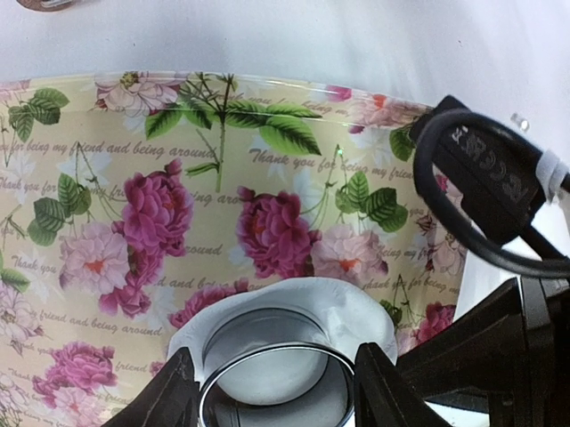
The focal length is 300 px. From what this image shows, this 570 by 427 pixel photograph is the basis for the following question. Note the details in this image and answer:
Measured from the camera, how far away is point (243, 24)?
0.11 m

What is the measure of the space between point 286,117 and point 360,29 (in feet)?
0.19

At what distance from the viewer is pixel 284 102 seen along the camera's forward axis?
10.9cm

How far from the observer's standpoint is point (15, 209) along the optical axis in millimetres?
98

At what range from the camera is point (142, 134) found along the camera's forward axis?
10.7 centimetres

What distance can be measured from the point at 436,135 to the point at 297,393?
4.51 inches

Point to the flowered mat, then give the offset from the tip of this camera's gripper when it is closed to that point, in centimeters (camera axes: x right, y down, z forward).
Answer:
(134, 223), offset (-5.6, -4.6, 1.5)

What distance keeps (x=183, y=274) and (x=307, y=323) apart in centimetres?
5.2

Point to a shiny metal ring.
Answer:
[275,350]

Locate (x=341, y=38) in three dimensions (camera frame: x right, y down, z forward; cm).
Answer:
(2.9, -7.5, 11.8)

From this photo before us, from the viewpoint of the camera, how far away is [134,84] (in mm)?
94

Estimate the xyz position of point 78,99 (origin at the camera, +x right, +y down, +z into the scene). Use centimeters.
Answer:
(-7.7, -4.3, 9.6)

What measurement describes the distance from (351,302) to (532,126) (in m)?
0.17

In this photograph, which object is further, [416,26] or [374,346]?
[416,26]

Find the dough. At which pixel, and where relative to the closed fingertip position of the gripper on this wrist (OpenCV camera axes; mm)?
(294,312), offset (6, -12, 17)

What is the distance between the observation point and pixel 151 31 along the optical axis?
0.10 m

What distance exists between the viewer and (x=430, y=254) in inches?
5.33

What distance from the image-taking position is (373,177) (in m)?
0.12

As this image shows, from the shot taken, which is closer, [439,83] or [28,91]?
[28,91]

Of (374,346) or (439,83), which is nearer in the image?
(374,346)
